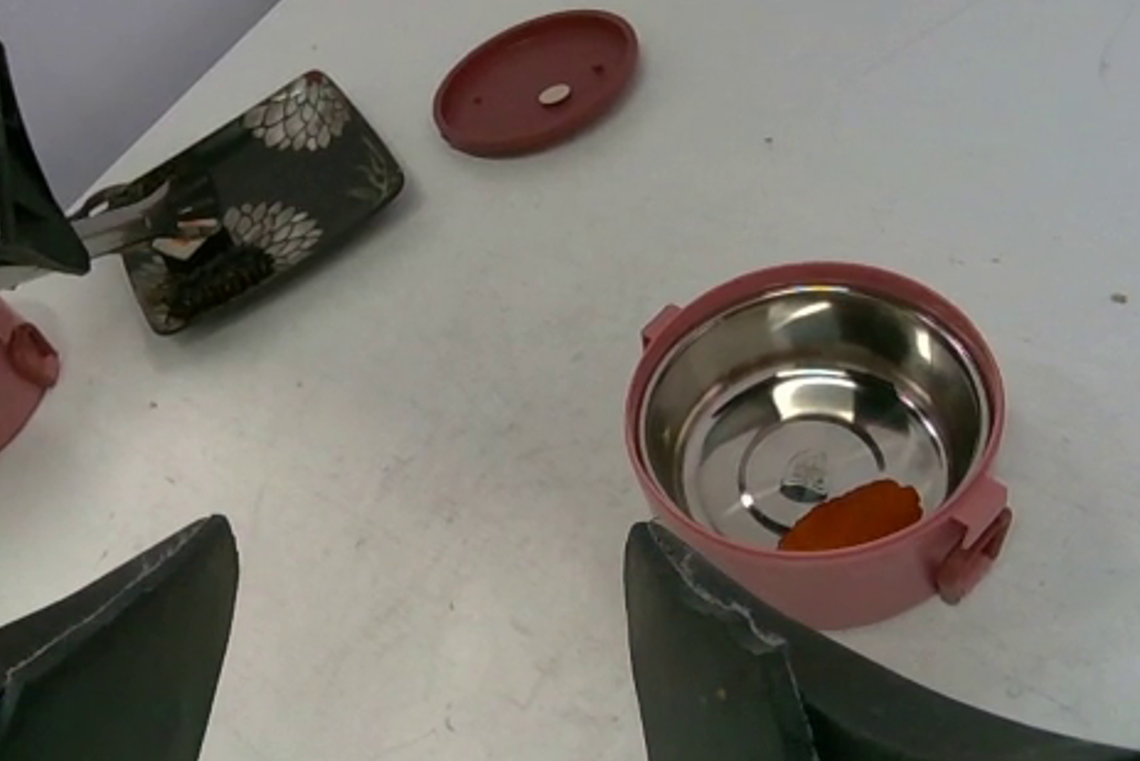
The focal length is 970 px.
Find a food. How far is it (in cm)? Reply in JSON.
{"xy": [865, 515], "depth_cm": 39.6}
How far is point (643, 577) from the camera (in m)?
0.138
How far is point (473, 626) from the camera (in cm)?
45.2
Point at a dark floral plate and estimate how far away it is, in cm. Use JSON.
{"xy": [284, 183], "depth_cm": 68.6}
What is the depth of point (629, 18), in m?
0.674
